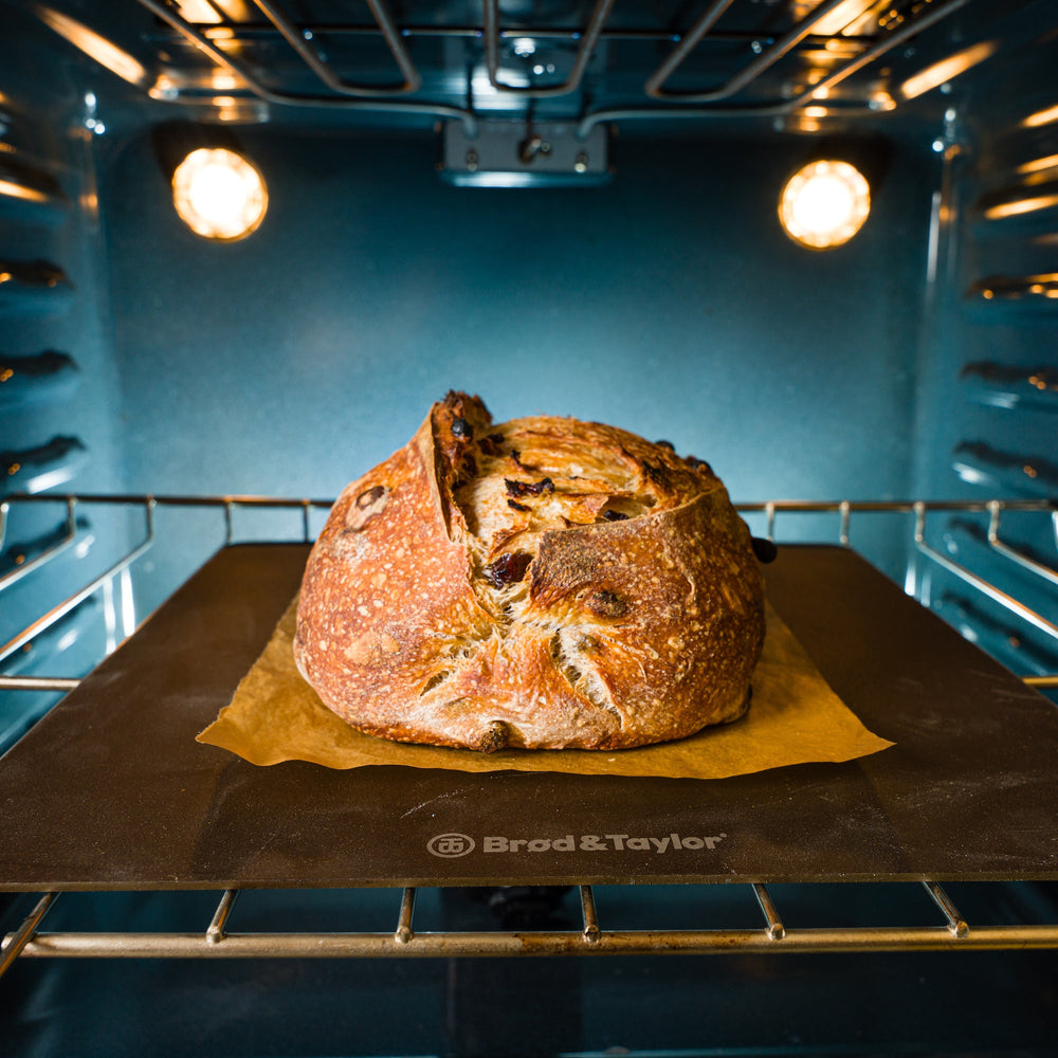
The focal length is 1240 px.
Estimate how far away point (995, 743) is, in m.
0.526
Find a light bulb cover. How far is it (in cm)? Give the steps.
Pixel: (219, 194)
Endpoints: (183, 160), (256, 229)
Span in the image = √((256 − 183)² + (229 − 160)²) = 100 px
Physical span ≈ 6.3 cm
Distance from the camera = focal length × physical span / span in the image = 1240 × 6.3 / 100 = 78.1 cm
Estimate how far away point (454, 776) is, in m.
0.509
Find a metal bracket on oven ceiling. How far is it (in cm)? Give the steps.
Pixel: (524, 154)
Endpoints: (441, 154), (608, 157)
Span in the image = √((608 − 441)² + (157 − 154)²) = 167 px
Physical span ≈ 10.3 cm
Distance from the camera = focal length × physical span / span in the image = 1240 × 10.3 / 167 = 76.5 cm
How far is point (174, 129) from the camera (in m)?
0.768
